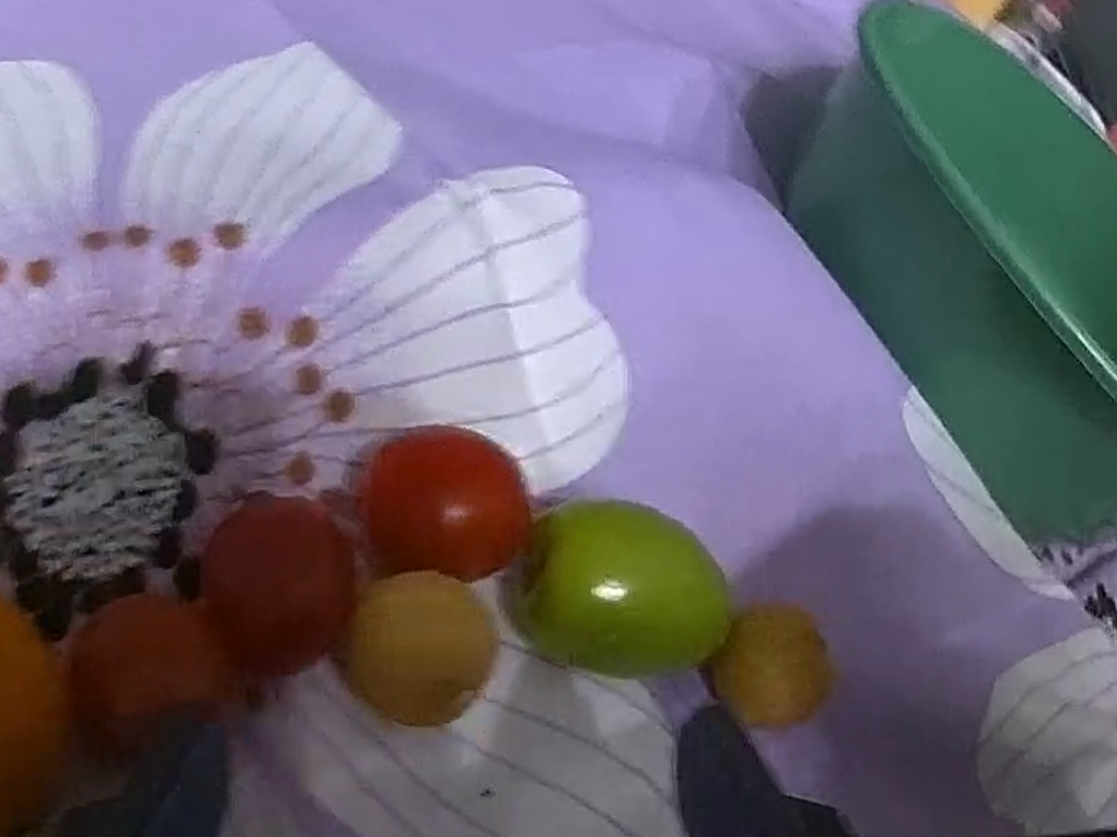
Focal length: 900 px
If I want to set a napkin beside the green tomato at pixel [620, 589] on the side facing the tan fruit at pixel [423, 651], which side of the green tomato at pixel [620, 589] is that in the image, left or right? left
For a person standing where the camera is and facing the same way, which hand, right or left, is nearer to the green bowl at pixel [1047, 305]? right
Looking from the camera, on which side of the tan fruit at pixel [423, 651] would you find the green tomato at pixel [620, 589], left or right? right
